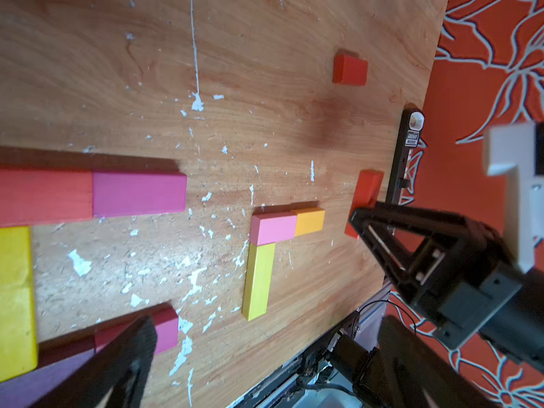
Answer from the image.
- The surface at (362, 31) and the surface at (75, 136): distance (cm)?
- 35.0 cm
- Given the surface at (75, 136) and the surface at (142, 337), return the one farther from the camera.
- the surface at (75, 136)
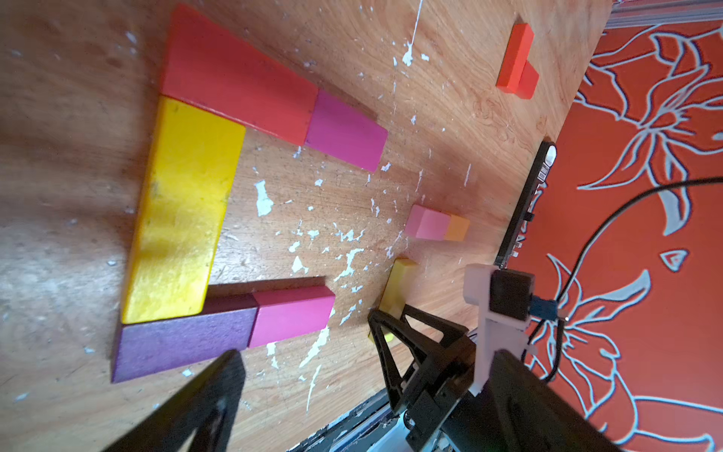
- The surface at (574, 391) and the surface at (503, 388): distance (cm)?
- 72.9 cm
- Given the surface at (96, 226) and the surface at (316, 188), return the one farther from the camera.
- the surface at (316, 188)
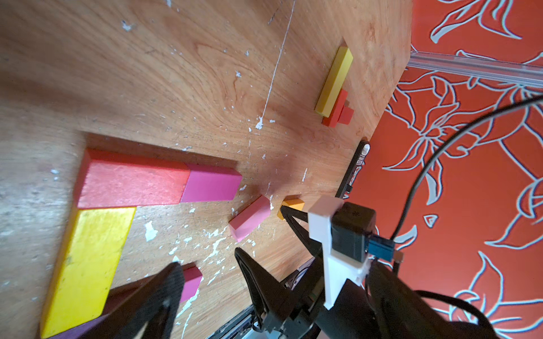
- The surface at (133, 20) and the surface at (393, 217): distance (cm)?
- 78.1 cm
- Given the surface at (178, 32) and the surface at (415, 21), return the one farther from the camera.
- the surface at (415, 21)
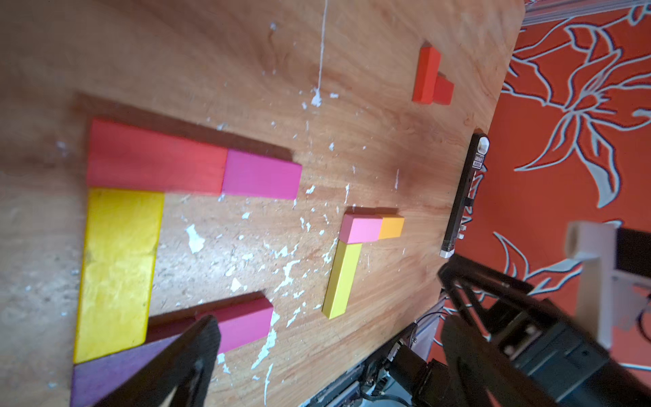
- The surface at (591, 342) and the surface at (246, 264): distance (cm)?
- 25.4 cm
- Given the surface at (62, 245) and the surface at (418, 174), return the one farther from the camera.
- the surface at (418, 174)
